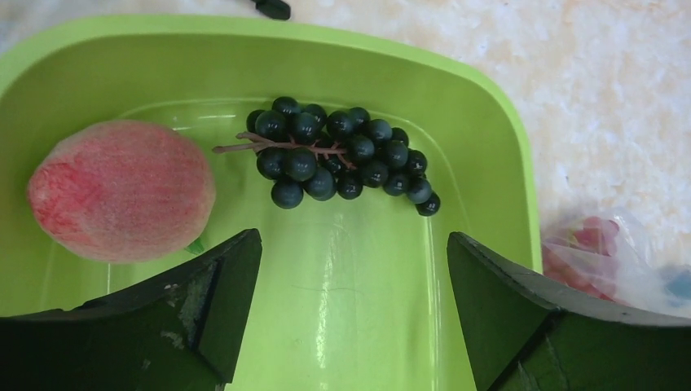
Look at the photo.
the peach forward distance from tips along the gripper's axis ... 1.2 centimeters
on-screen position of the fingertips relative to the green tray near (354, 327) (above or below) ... above
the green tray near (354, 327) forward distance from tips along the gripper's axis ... 1.0 centimeters
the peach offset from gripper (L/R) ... left: 9.5 centimeters
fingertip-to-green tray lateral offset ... right: 0.2 centimeters
